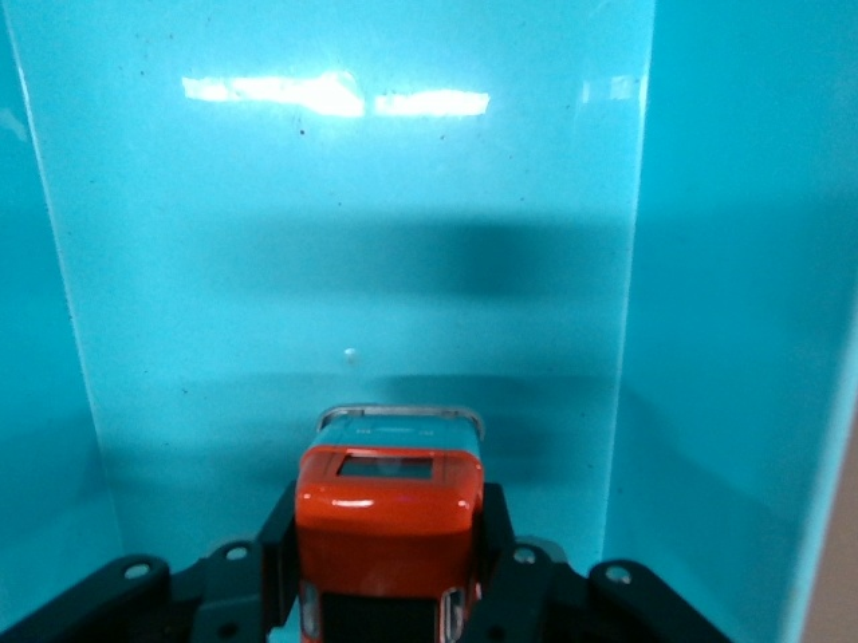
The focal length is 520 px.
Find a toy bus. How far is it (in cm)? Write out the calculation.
Position in the image: (389, 492)
Endpoints: (296, 523), (475, 523)
Size in pixels = 475 - 296 = 179 px
Physical size: about 4.3 cm
Distance from the camera = focal length * physical size / size in pixels = 520 * 4.3 / 179 = 12.5 cm
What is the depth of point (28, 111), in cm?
17.9
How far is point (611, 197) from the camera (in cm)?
18.9
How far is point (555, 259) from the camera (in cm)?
19.5
